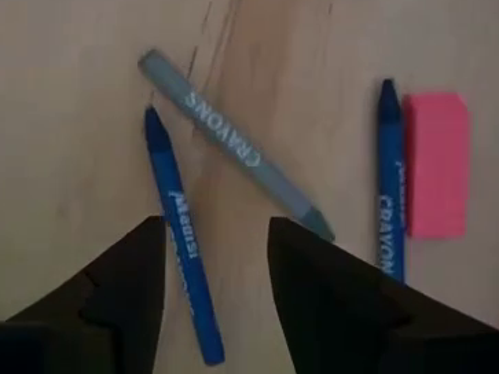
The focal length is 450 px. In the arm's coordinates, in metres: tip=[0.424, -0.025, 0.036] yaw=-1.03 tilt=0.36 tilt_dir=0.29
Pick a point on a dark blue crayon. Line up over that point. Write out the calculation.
Dark blue crayon: at (184, 241)
Spot straight below the gripper: (203, 221)
Gap right in the picture ≈ -0.007 m
Gap up in the picture ≈ -0.005 m
Picture right, in the arm's axes = (cos(yaw), sin(yaw)) = (cos(-1.03), sin(-1.03)) = (0.515, -0.857)
Picture up, in the arm's axes = (-sin(yaw), cos(yaw)) = (0.857, 0.515)
Move = gap right * picture right + gap up * picture up = -0.007 * (0.515, -0.857) + (-0.005) * (0.857, 0.515) = (-0.008, 0.003) m
New position = tip + move = (0.424, -0.025) + (-0.008, 0.003) = (0.416, -0.022) m
Distance to move = sqrt((-0.008)^2 + 0.003^2) = 0.009 m
Lined up before the move (within 0.02 m)? 0.009 < 0.02, so yes
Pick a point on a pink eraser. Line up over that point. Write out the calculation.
Pink eraser: at (436, 161)
Spot straight below the gripper: (203, 221)
Gap right in the picture ≈ 0.081 m
Gap up in the picture ≈ 0.020 m
Picture right, in the arm's axes = (cos(yaw), sin(yaw)) = (cos(-1.03), sin(-1.03)) = (0.515, -0.857)
Picture up, in the arm's axes = (-sin(yaw), cos(yaw)) = (0.857, 0.515)
Move = gap right * picture right + gap up * picture up = 0.081 * (0.515, -0.857) + 0.020 * (0.857, 0.515) = (0.059, -0.059) m
New position = tip + move = (0.424, -0.025) + (0.059, -0.059) = (0.483, -0.084) m
Distance to move = sqrt(0.059^2 + (-0.059)^2) = 0.083 m
Lined up before the move (within 0.02 m)? 0.083 >= 0.02, so no
